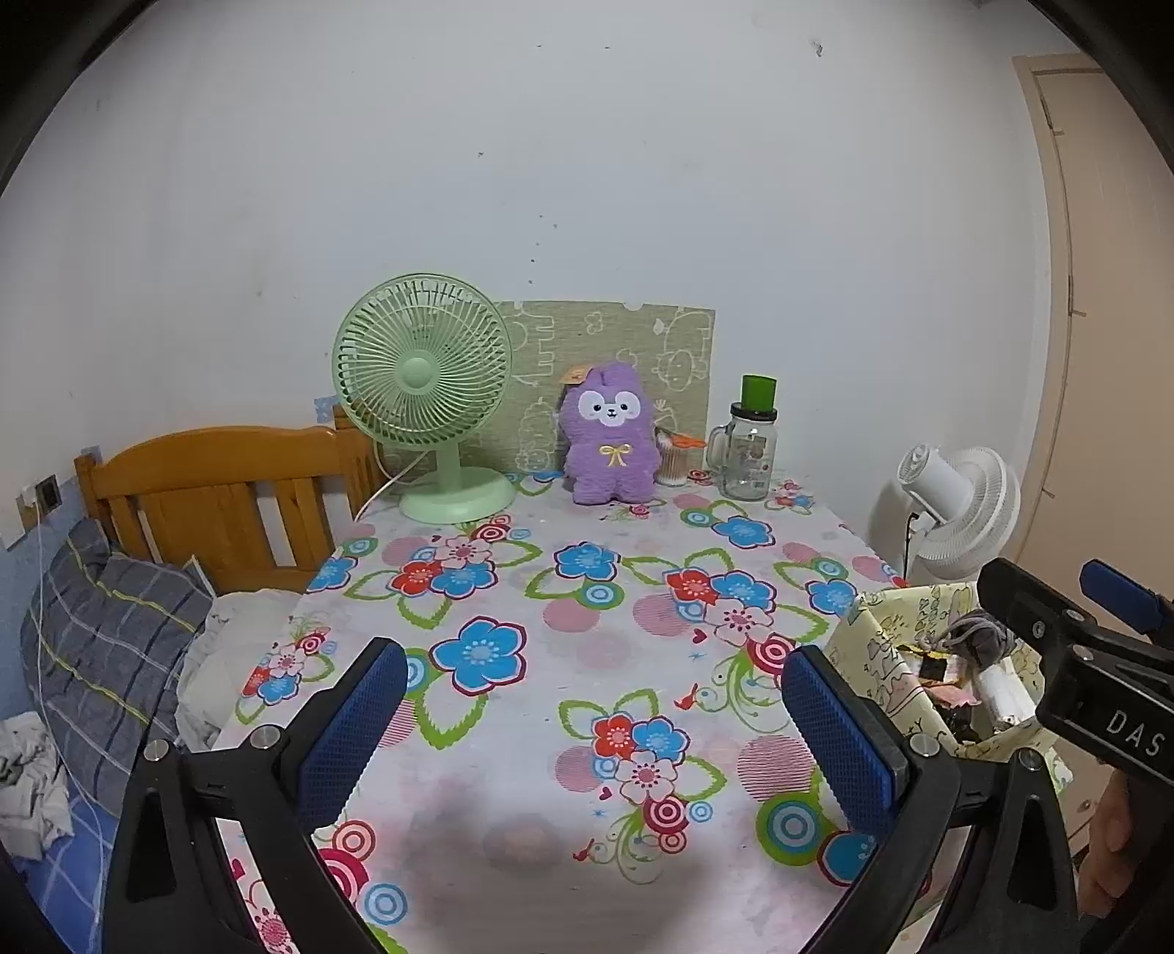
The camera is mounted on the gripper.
Distance from the green fan near <422, 362> to the purple plush near <613, 459> (centimetres)? Just the number.
29.1

From this vantage point, how far off is the green fan (centimetres)? Just the number.
44.8

width check, the purple plush vs 30cm: is it wider
No

